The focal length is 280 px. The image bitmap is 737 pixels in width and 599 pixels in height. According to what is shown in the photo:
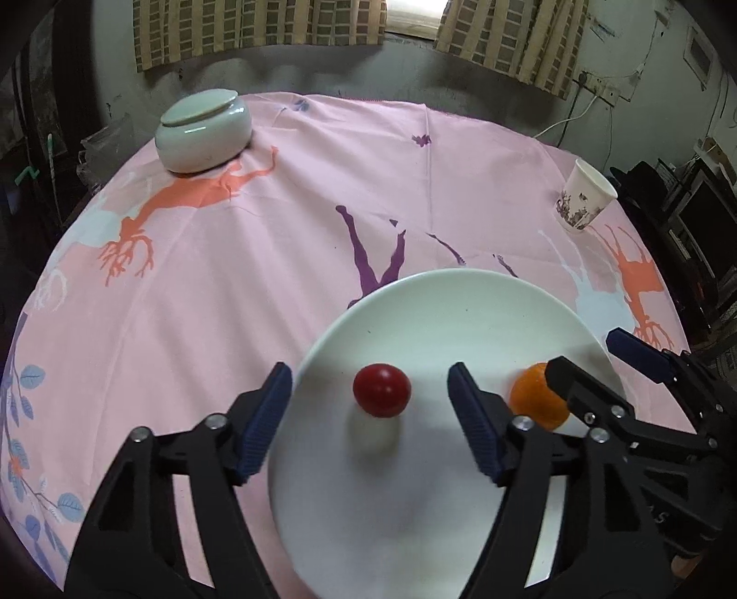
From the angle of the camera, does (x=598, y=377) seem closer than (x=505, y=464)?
No

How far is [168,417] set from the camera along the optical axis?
0.462 feet

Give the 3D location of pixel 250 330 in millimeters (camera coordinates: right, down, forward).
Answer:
(-82, 26, 184)

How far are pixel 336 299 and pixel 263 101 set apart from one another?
0.455 metres

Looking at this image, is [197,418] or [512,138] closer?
[197,418]

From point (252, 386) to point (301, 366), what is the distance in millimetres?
50

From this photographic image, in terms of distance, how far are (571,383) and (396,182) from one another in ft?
0.879

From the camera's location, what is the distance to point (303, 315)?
196 millimetres

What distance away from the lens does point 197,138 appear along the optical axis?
25.1 cm

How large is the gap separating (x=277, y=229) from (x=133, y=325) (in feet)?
0.508

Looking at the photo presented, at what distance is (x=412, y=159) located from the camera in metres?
0.332

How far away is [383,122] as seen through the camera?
15.03 inches

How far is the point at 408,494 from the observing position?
0.133 m

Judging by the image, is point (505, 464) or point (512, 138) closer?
point (505, 464)

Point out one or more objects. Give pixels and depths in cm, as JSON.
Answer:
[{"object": "lidded bowl", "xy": [202, 131], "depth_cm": 24.9}, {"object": "tomato", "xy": [382, 390], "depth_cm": 14.3}, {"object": "cup", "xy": [584, 197], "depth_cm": 25.9}, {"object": "plate", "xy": [452, 300], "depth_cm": 19.0}]

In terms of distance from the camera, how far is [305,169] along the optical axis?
0.951 feet

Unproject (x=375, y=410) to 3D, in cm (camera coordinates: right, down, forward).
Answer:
(0.3, 6.4, 14.5)

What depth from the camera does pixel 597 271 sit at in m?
0.261
